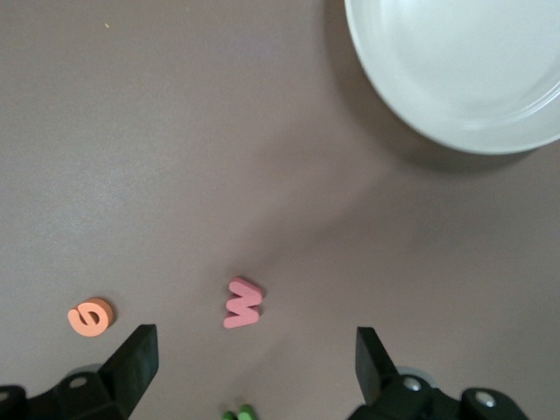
[request] the spot at column 335, row 17 further from lens than the spot at column 213, row 393
(a) No
(b) Yes
[reply] a
[request] Give me the direct distance from the spot at column 335, row 17 to the spot at column 213, row 393.
(a) 271 centimeters
(b) 28 centimeters
(c) 127 centimeters
(d) 60 centimeters
[reply] b
[request] Is the spot at column 369, row 124 more distant from the camera than 15 centimeters?
(a) Yes
(b) No
[reply] a
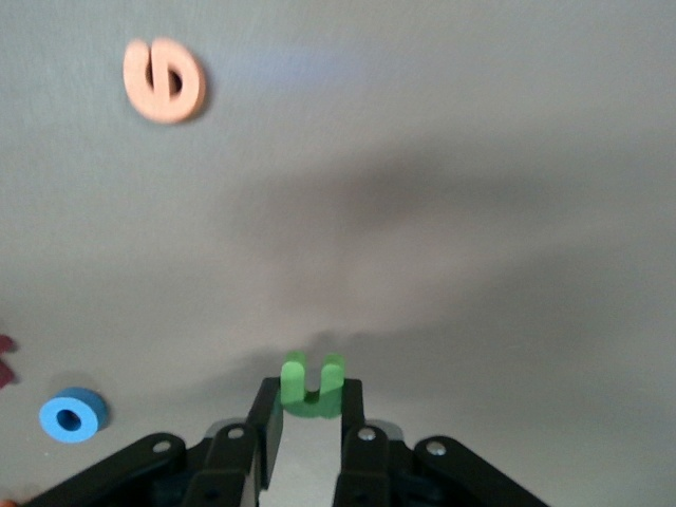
[request] the spot at column 351, row 176 further from lens than the spot at column 503, row 413
(a) No
(b) Yes
[reply] a
[request] Give me the direct distance from the spot at column 435, row 377 to the spot at column 525, row 111.
(a) 77 centimeters
(b) 41 centimeters
(c) 22 centimeters
(d) 12 centimeters
[reply] d
[request] Is the spot at column 622, row 142 more distant from the camera than 30 centimeters?
(a) No
(b) Yes
[reply] a
